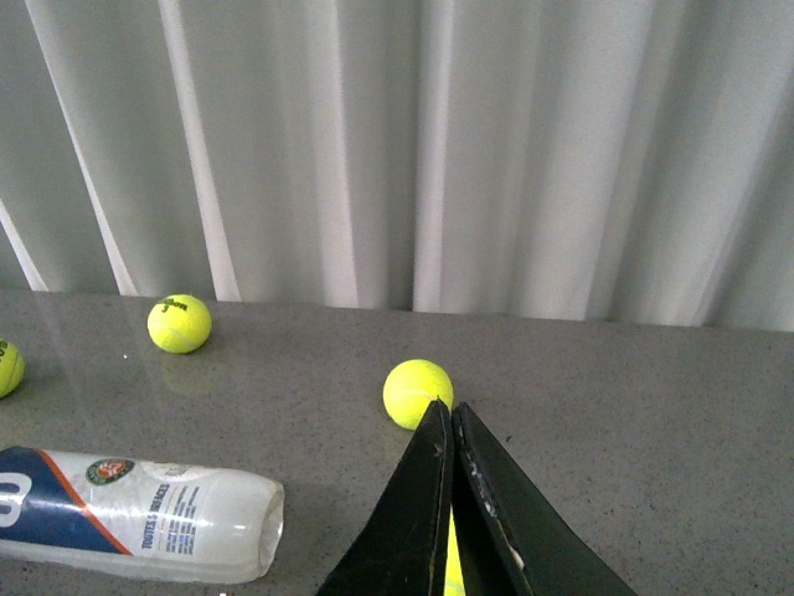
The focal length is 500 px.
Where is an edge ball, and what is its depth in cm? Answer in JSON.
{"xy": [6, 370], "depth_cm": 50.6}
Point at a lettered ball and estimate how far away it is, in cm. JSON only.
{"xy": [179, 322], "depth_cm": 55.8}
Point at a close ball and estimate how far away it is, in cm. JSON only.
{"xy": [418, 392], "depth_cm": 45.4}
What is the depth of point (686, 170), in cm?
57.6
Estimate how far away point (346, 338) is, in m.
0.633
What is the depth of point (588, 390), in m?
0.543
